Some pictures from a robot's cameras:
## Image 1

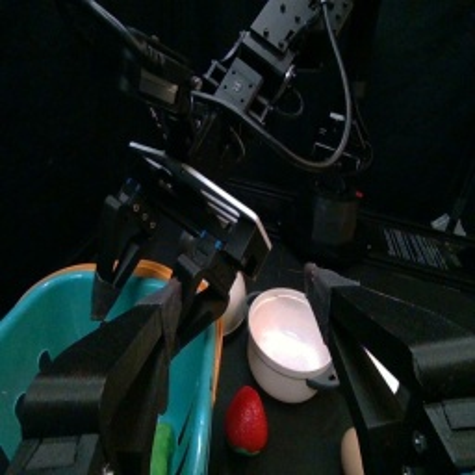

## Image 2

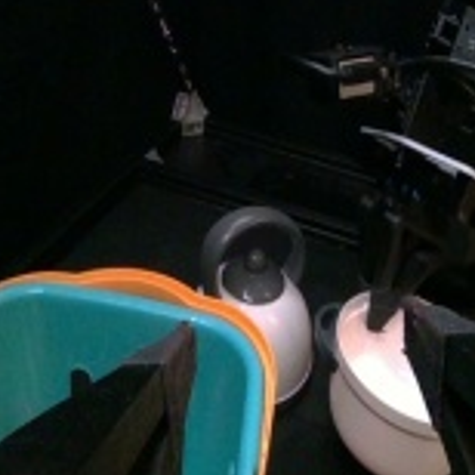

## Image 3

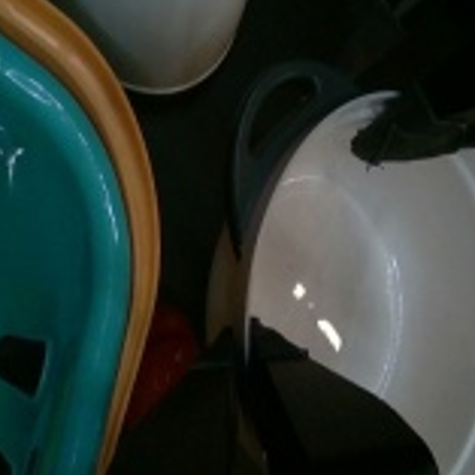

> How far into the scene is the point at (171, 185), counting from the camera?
26.5 cm.
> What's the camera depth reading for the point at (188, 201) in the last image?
26.9 cm.
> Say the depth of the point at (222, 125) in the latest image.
28.2 cm.
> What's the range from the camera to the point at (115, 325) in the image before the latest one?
29.7 cm.
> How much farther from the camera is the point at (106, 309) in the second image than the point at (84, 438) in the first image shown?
22.7 cm.
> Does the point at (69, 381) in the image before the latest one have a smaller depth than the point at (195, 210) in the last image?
No.
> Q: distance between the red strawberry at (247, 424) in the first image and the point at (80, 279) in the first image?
19.7 cm.
